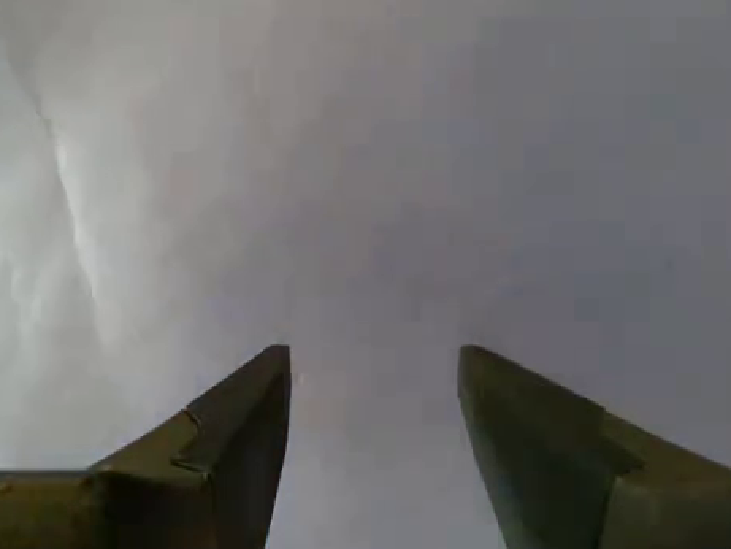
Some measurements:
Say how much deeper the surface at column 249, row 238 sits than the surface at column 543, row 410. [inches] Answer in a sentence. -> That's about 1.8 inches.
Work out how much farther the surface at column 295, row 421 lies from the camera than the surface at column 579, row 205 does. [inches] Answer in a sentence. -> The surface at column 295, row 421 is farther by 0.8 inches.
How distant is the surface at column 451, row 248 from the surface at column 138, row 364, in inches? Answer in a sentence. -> That's roughly 3.5 inches.
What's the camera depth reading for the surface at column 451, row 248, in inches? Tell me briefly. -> Maybe 4.7 inches.
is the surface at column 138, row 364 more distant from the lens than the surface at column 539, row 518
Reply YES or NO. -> YES
